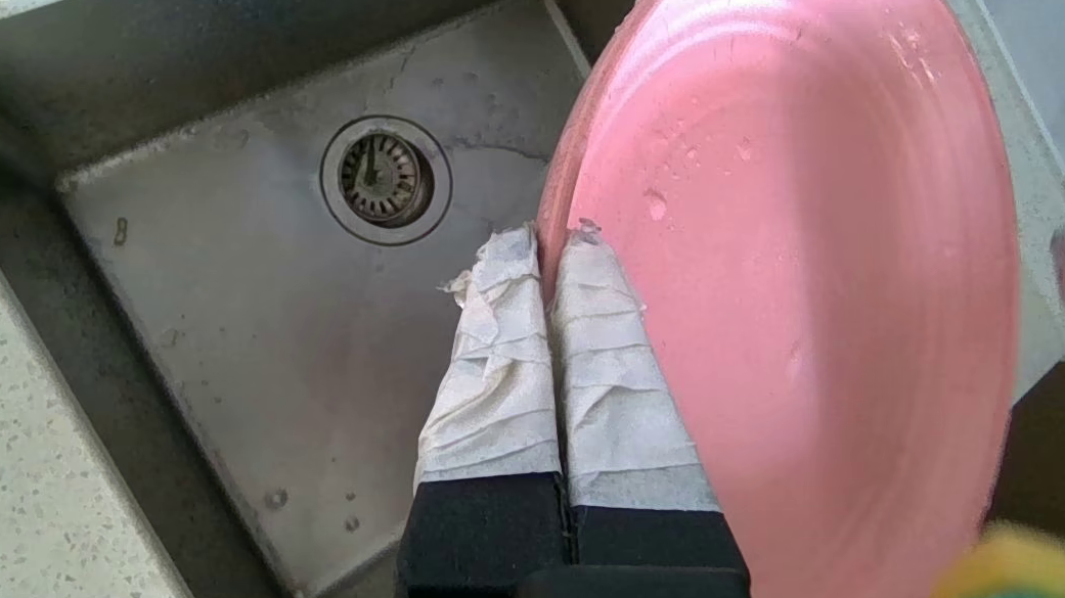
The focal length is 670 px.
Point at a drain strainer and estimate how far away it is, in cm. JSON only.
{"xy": [383, 163], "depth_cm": 60.0}
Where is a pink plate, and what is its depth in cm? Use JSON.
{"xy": [783, 165], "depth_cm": 19.5}
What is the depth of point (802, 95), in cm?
19.3
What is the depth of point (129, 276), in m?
0.521
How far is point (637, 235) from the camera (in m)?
0.169
